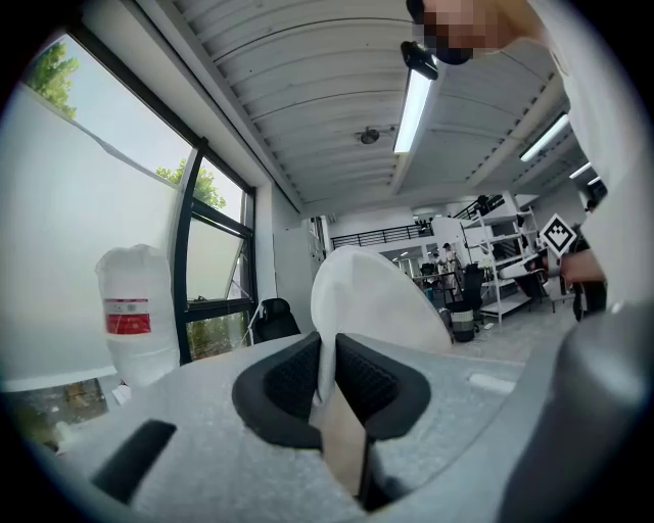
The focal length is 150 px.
Question: Report the point-to-point distance between the spot at column 226, row 347 and the spot at column 371, row 174. [meters] Leave out the unit.
Answer: 3.16

Question: distance from camera to the spot at column 354, row 141 (meters)? Leave out the unit.
Answer: 1.74

Question: the spot at column 442, row 152 further from lens than the spot at column 307, row 293
Answer yes or no.
Answer: yes

Question: In this image, which is closer: the spot at column 229, row 130 or the spot at column 371, row 174?
Answer: spot at column 229, row 130

Question: what is distance of the spot at column 418, row 160 to the camera
[meters] Leave out the unit.
Answer: 2.13

Question: I need to know if the spot at column 226, row 347 is closer than 2.3 metres to the camera. Answer yes or no.
Answer: yes

Question: what is distance between the spot at column 442, row 152 and the spot at column 307, row 293
[meters] Leave out the unit.
Answer: 3.02

